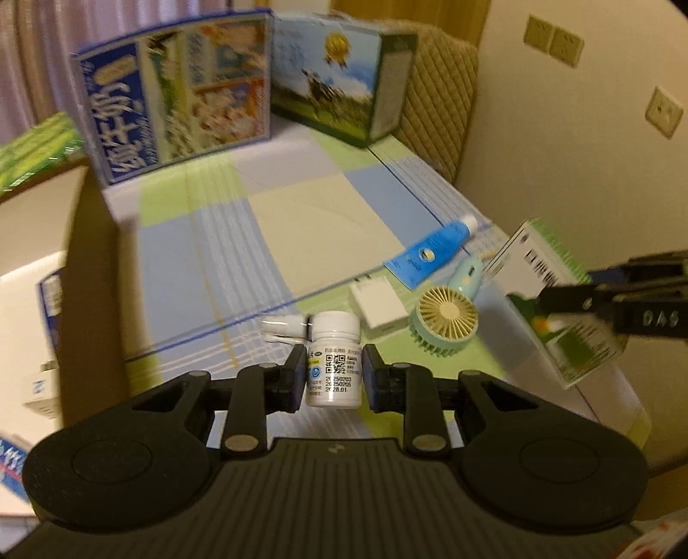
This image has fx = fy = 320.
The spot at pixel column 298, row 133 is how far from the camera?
Approximately 520 mm.
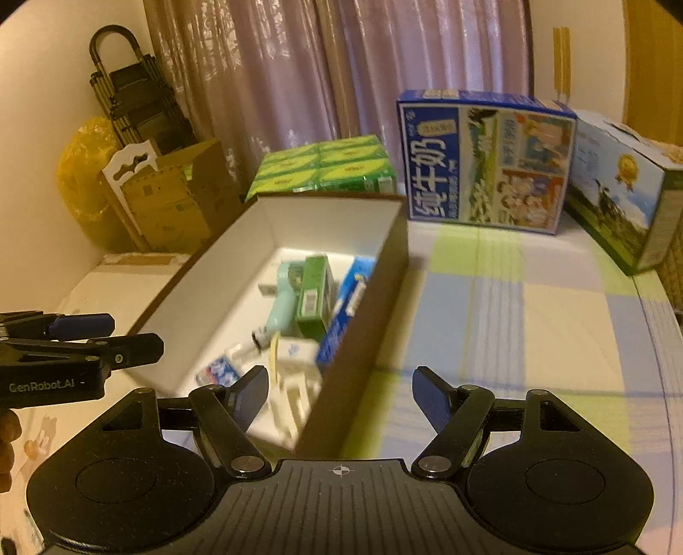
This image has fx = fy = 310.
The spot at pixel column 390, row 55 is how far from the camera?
Approximately 1084 mm.
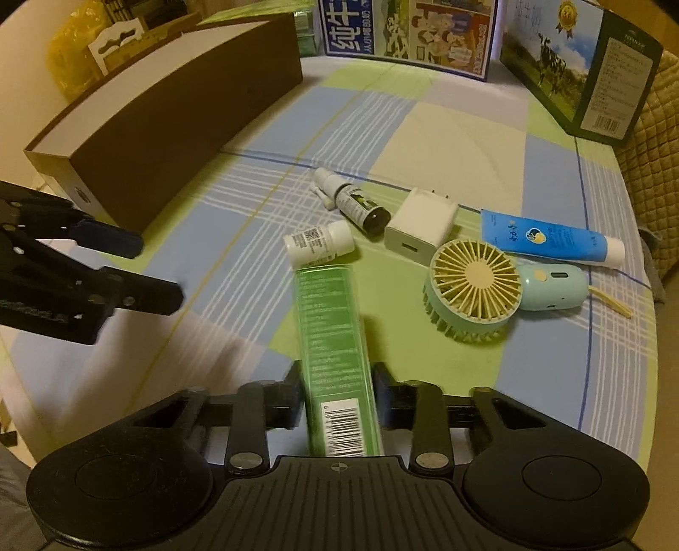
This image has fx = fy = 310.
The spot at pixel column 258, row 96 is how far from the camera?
Approximately 337 mm.
